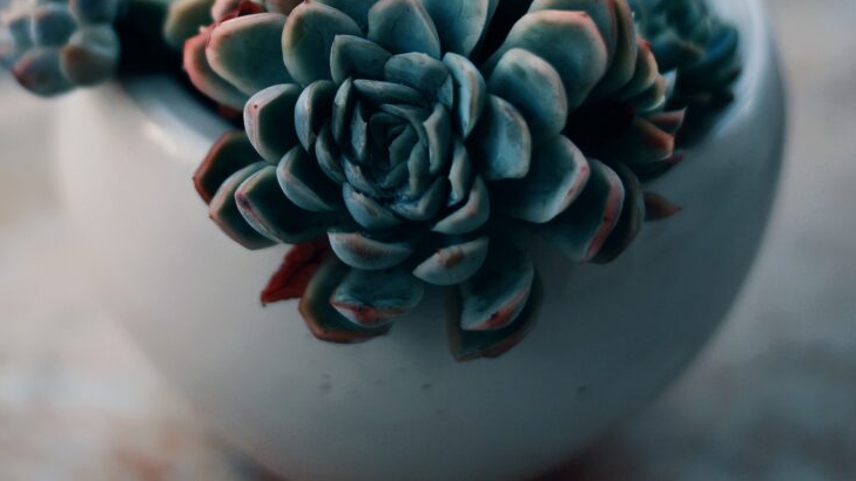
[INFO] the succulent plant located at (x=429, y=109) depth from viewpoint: 30.5 centimeters.
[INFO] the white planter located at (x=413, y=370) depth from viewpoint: 33.0 centimeters.
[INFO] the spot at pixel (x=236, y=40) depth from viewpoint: 31.2 centimeters.
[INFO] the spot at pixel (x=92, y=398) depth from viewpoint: 41.3 centimeters.
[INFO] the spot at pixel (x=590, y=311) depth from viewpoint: 33.2 centimeters.
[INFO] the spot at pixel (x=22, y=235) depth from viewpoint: 45.6 centimeters.
